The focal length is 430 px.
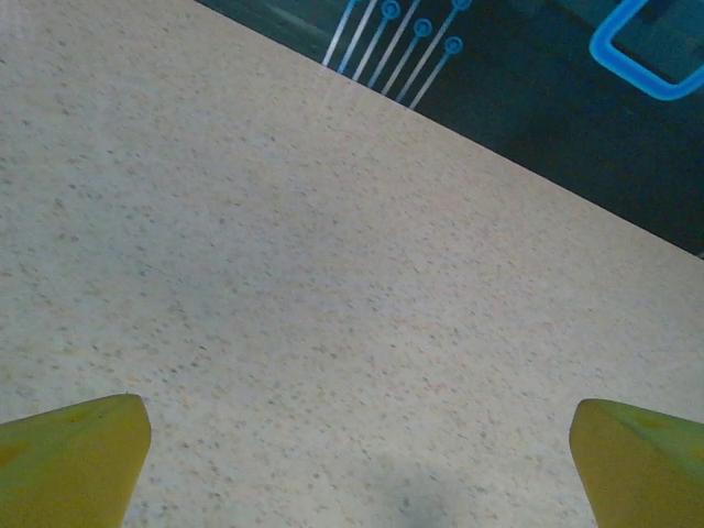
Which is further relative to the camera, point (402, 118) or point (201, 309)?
point (402, 118)

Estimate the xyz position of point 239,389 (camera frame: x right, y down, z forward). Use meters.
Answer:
(-0.071, 0.079, 0.268)

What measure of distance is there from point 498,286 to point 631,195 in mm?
293

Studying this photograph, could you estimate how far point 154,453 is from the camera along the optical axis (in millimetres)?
233

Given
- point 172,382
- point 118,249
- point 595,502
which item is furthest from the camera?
point 118,249

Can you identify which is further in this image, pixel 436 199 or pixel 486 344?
pixel 436 199

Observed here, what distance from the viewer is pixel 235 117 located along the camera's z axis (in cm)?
37.9

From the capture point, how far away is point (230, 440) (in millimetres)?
252

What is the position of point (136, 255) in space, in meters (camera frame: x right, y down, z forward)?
(-0.142, -0.005, 0.282)

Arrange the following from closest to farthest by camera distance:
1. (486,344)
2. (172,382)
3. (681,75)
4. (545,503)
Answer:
(172,382) < (545,503) < (486,344) < (681,75)

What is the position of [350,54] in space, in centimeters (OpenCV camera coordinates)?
(-0.2, -22.5, 45.9)

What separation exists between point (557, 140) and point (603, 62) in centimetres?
9.8

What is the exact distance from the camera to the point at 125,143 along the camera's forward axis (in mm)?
319

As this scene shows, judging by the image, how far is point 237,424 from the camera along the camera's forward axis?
10.16 inches

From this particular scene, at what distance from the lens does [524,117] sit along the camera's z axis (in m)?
0.494

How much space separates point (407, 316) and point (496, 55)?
29.4 cm

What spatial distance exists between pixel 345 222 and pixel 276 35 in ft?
0.769

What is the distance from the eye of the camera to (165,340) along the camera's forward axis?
264 mm

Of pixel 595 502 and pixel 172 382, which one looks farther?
pixel 172 382

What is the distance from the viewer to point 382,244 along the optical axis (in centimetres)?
37.8

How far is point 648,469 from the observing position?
7.1 centimetres

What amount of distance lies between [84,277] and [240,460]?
0.146 metres

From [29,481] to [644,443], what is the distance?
0.098 metres
